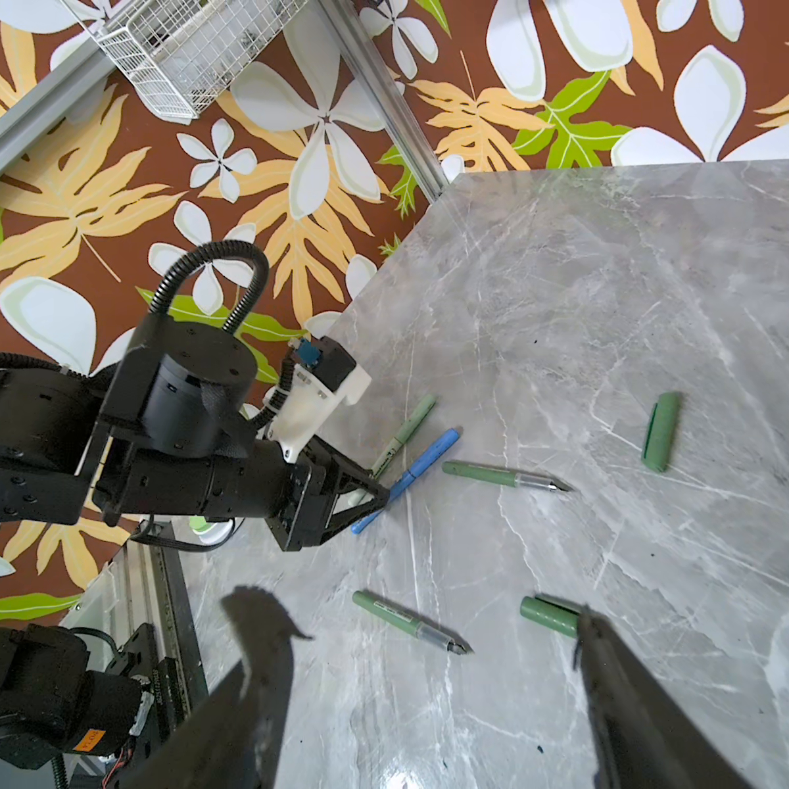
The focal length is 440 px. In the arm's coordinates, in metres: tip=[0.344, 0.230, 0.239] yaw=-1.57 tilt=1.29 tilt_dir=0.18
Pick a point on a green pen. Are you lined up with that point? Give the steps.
Green pen: pixel (403, 620)
Spot straight below the gripper: (650, 765)
Error right in the picture: about -0.155 m
Error up in the picture: about 0.093 m
Picture right, in the arm's axes = (cos(yaw), sin(yaw)) = (cos(-1.57), sin(-1.57)) = (0.001, -1.000)
Picture up, in the arm's axes = (-sin(yaw), cos(yaw)) = (1.000, 0.001)
Move = error right * picture right + error up * picture up = -0.155 * (0.001, -1.000) + 0.093 * (1.000, 0.001) = (0.093, 0.155) m
Goal = tip + move = (0.344, 0.230) + (0.093, 0.155) = (0.437, 0.385) m
Distance to move = sqrt(0.093^2 + 0.155^2) = 0.181 m
Lined up (within 0.02 m)? 0.181 >= 0.02, so no
